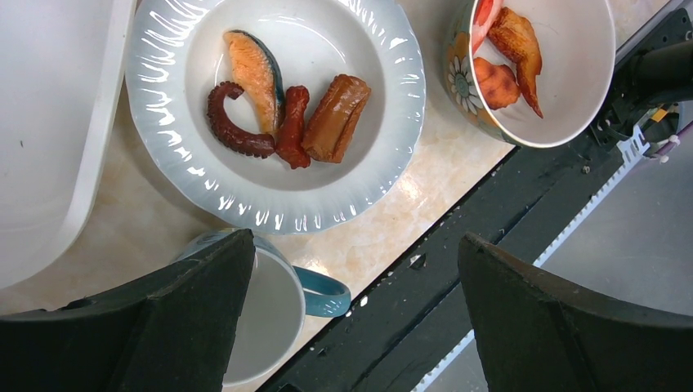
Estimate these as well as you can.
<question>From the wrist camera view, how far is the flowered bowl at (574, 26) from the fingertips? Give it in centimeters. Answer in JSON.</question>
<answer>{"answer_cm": 31.4}</answer>
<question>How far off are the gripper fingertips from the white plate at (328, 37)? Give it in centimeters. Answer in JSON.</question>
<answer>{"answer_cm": 19.8}</answer>
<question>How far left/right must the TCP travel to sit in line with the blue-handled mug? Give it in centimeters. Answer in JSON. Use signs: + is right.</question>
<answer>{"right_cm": -3.5}</answer>
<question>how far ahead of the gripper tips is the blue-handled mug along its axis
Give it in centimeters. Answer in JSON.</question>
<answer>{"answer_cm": 0.7}</answer>
